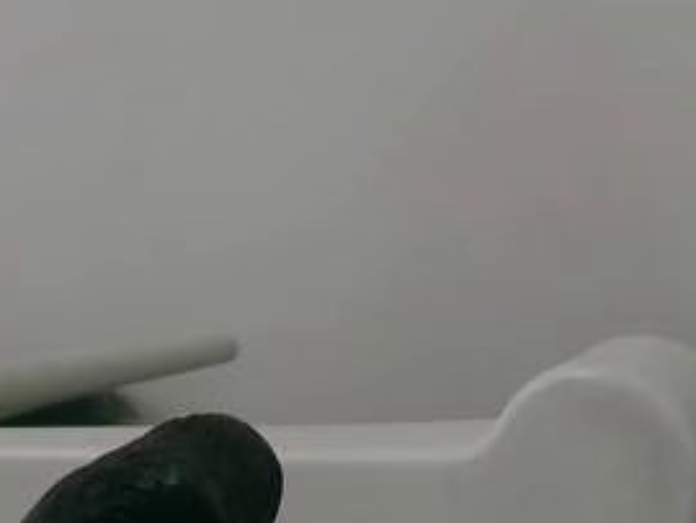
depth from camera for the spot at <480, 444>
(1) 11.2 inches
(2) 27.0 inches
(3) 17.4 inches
1
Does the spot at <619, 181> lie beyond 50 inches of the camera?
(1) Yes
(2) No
2
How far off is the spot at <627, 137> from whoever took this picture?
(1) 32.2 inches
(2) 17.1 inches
1
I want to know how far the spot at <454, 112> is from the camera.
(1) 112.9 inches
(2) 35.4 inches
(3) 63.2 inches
2
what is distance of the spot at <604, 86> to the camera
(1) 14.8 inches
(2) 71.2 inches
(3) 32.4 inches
3
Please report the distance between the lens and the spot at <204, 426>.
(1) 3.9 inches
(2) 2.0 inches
1
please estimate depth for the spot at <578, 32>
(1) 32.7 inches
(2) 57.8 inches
1
